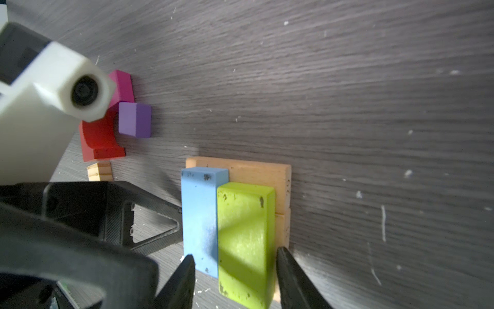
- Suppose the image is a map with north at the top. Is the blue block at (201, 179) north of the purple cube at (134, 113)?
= no
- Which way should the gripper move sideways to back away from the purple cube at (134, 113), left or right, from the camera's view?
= right
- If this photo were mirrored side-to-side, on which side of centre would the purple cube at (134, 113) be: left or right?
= right
